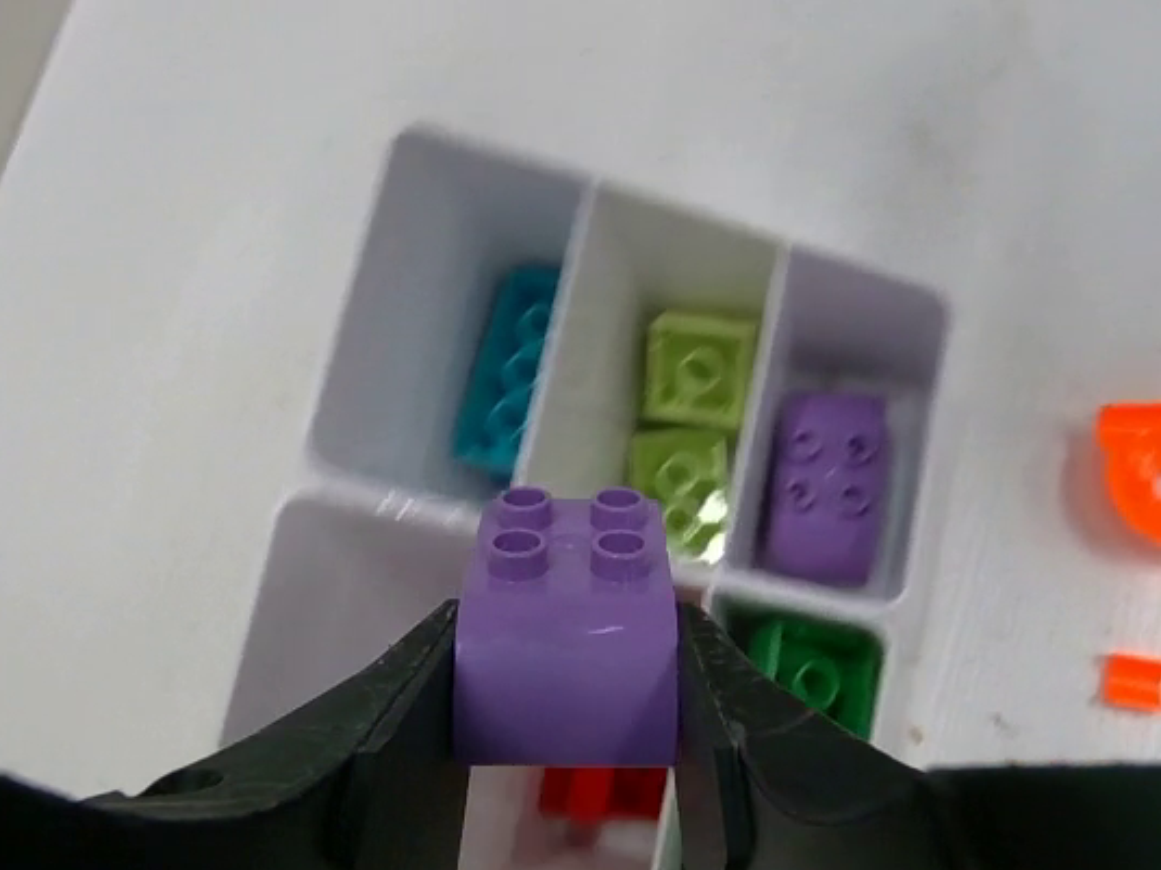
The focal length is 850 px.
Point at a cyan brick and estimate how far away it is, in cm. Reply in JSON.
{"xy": [506, 372], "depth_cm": 26.8}
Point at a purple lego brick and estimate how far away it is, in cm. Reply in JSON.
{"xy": [565, 589], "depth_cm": 12.8}
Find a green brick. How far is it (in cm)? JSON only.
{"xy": [814, 667], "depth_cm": 24.2}
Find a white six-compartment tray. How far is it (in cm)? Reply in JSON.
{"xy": [587, 213], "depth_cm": 21.9}
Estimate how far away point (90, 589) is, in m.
0.370
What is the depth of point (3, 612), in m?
0.379
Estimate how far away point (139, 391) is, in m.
0.384
